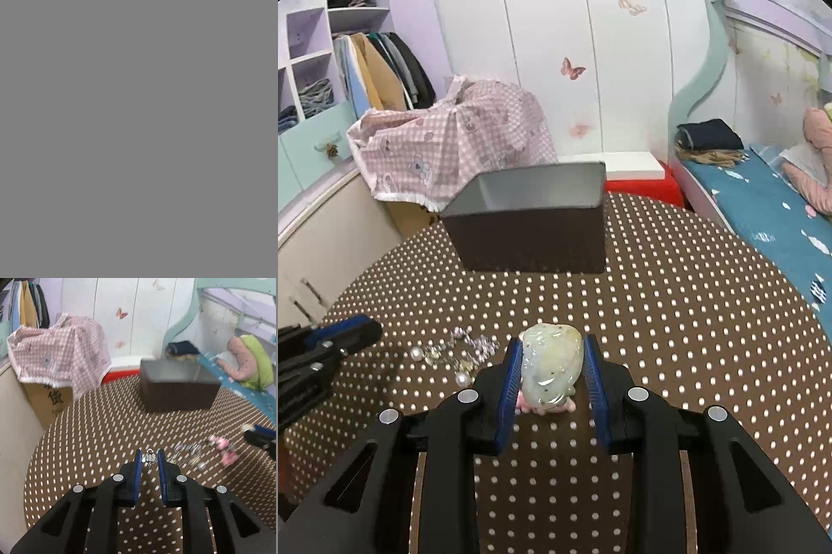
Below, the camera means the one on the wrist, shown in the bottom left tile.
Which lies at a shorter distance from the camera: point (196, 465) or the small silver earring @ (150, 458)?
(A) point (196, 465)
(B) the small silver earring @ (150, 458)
(B)
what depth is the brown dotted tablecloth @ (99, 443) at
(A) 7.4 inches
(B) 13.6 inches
(A)
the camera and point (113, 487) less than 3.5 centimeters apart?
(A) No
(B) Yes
(A)
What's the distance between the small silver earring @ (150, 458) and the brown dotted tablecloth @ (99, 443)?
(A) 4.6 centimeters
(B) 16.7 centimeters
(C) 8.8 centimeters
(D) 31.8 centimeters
(C)
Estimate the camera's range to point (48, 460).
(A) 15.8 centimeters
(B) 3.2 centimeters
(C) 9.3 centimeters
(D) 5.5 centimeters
(A)
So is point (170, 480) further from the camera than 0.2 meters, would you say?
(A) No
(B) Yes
(A)
